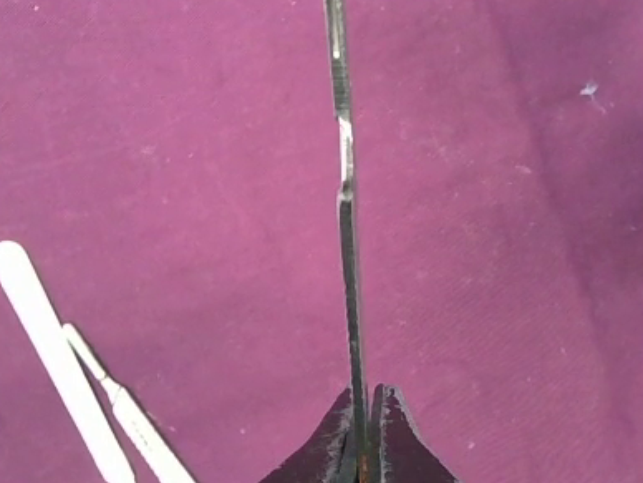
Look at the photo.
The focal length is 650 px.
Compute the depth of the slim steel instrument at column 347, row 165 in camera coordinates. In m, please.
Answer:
0.243 m
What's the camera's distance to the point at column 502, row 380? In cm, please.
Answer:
25.2 cm
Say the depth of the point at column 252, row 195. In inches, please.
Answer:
9.6 in
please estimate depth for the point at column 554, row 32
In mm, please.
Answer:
252 mm
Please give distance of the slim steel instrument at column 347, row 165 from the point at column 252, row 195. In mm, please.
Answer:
36 mm
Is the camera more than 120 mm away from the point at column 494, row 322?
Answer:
yes
